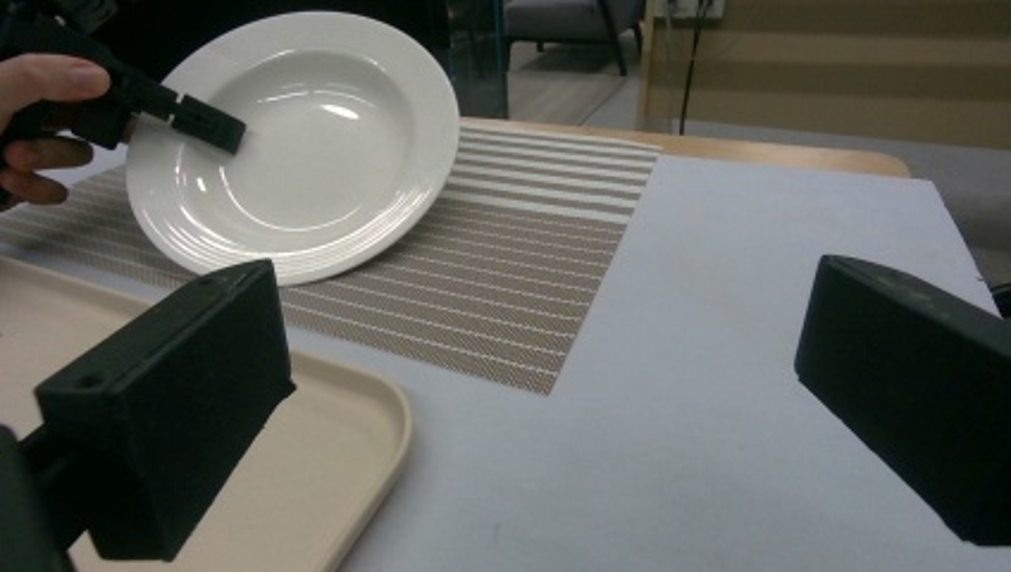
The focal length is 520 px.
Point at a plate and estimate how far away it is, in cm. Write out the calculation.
Pixel: (296, 137)
Endpoints: (141, 224), (442, 74)
Size in the image = sqrt((442 - 141)**2 + (224 - 74)**2) = 336 px
Physical size ~ 21.0 cm
Distance from the camera = focal length * physical size / size in the image = 520 * 21.0 / 336 = 32.5 cm
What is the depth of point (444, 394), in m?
0.22
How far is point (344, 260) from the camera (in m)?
0.30
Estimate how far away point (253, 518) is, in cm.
17.8
